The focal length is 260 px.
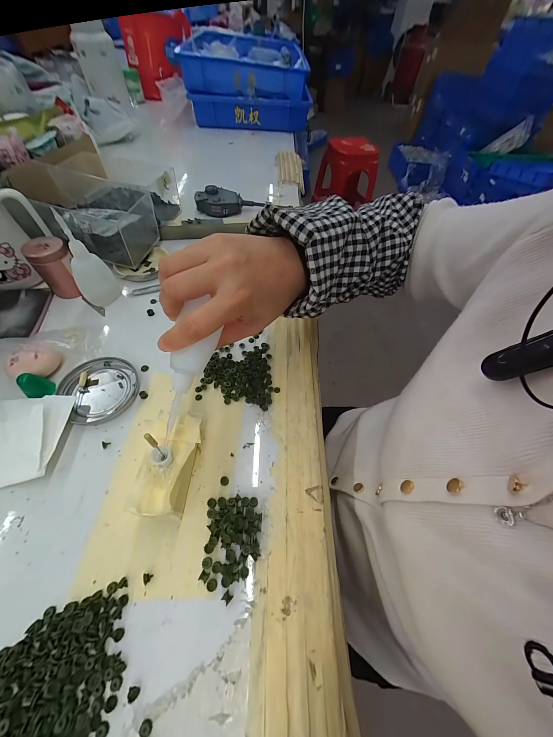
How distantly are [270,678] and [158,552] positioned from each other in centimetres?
11.5

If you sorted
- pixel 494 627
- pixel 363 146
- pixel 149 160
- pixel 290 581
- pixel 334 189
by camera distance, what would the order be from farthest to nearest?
pixel 334 189, pixel 363 146, pixel 149 160, pixel 290 581, pixel 494 627

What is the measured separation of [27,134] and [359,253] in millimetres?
597

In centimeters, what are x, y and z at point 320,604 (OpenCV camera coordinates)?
(3.4, 18.0, 19.5)

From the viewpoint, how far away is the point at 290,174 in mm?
667

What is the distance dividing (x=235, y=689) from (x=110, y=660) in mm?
85

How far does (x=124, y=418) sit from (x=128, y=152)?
0.820 m

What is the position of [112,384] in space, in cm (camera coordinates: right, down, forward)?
(-18.2, 1.8, 28.4)

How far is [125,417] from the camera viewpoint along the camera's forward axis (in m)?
0.266

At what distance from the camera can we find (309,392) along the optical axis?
0.296m

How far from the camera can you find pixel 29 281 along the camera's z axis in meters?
0.348

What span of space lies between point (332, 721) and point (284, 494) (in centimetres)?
13.3

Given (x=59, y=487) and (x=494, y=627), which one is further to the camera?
(x=59, y=487)

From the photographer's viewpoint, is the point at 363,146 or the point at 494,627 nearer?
the point at 494,627

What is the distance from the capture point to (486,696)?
12.4 cm

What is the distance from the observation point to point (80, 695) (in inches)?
6.34

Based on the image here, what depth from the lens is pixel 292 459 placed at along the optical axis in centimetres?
25.3

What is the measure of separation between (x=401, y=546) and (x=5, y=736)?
0.873 ft

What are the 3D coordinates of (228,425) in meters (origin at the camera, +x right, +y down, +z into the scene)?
(-0.050, 0.060, 0.267)

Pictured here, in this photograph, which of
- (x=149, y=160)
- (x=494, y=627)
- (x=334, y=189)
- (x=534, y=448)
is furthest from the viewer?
(x=334, y=189)

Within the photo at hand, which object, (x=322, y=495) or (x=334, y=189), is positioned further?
(x=334, y=189)

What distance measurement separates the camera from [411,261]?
0.299m

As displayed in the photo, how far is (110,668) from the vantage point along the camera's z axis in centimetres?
16.9
